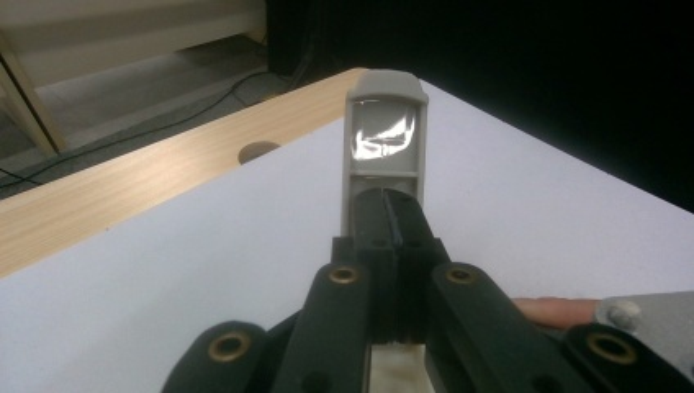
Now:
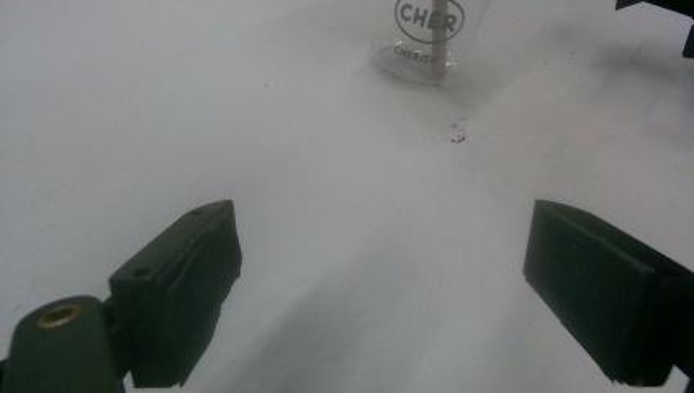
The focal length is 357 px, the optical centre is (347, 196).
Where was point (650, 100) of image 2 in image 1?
out of view
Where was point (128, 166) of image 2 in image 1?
out of view
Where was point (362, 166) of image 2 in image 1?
out of view
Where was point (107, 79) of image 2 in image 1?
out of view
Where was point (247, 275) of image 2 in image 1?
out of view
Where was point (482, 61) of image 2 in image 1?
out of view
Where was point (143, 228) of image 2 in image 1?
out of view
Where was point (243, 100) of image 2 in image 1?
out of view
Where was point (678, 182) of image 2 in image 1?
out of view
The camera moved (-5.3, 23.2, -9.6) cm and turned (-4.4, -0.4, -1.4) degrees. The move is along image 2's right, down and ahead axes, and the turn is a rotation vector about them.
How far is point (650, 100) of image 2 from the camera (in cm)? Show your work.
Match in image 1: out of view, so can't triangulate
Depth ≈ 29.1 cm
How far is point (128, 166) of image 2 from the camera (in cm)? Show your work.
Match in image 1: out of view, so can't triangulate
Depth ≈ 18.1 cm
